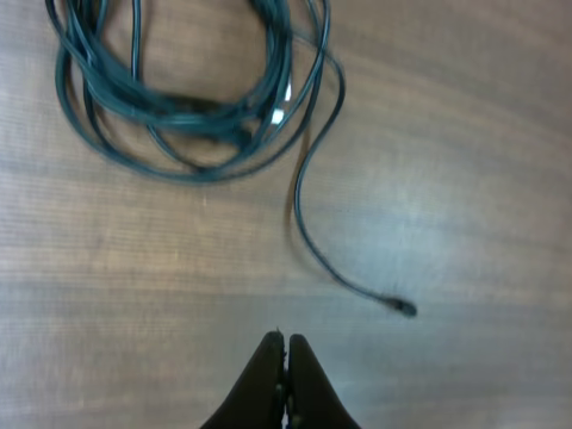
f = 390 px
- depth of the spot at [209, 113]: 7.6in
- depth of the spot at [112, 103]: 6.9in
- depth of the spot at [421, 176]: 10.6in
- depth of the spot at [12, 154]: 6.8in
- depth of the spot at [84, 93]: 7.1in
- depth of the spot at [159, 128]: 7.7in
